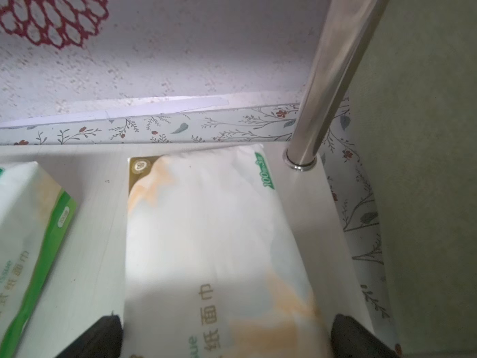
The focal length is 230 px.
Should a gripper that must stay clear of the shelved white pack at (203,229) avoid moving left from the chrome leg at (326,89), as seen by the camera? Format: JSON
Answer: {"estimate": "yes"}
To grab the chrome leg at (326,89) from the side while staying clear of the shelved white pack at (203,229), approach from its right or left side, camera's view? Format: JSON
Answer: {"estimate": "right"}
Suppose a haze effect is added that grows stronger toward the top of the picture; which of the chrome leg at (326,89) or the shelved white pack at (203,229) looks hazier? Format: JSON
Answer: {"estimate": "the chrome leg"}
